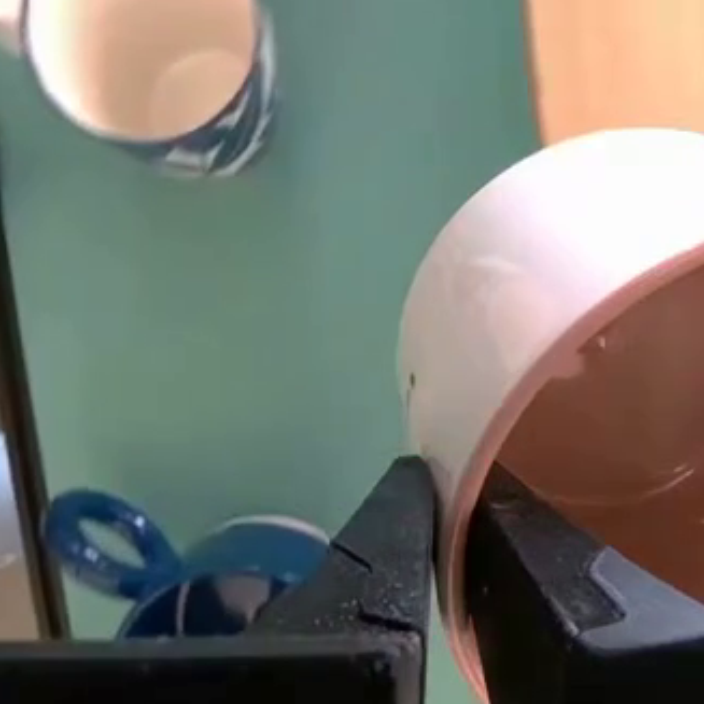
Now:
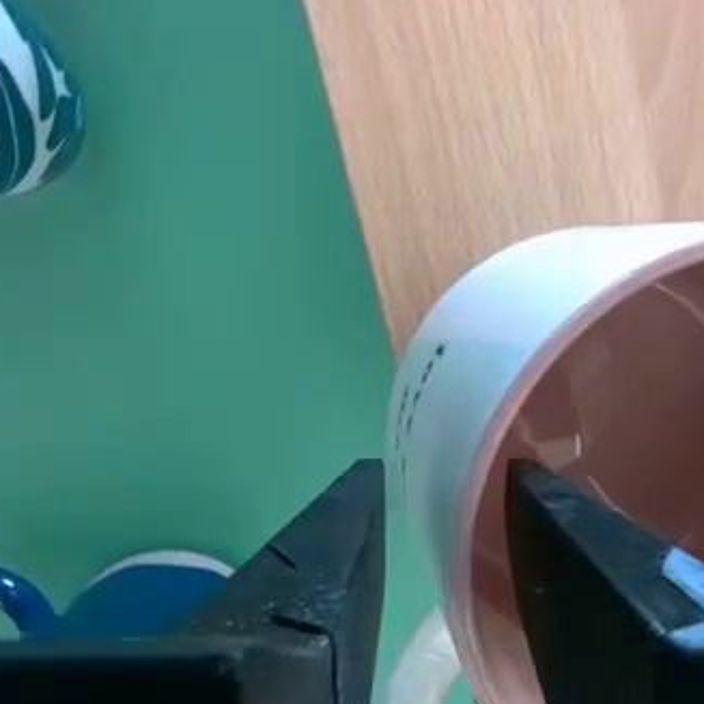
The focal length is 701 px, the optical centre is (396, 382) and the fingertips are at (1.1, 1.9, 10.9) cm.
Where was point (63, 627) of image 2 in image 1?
[183, 567]
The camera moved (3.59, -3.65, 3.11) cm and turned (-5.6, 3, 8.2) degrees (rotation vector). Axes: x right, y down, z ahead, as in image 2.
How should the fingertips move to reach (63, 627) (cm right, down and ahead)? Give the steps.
Same point in image 1: (183, 567)
Lens distortion: small
Corrected for the turn = (183, 567) rotated by (5.6, -3, -8.2) degrees = (171, 529)
Shift in x = 171 − 63 = 108 px
Pixels from centre = 171 − 396 = -225 px
Depth = (focal length × move right − pixels from centre × move ahead) ÷ shift = (701 × 3.59 − (-225) × 3.11) ÷ 108 = (2516.59 − (-699.75)) ÷ 108 = 3216.34 ÷ 108 = 29.8 cm
Right of the camera ≈ -14.3 cm
Down from the camera ≈ 10.5 cm
Offset = (right, down, depth) − fingertips = (-14.3, 10.5, 29.8) − (1.1, 1.9, 10.9) = (-15.4, 8.6, 18.9) cm
Between the fingers? no
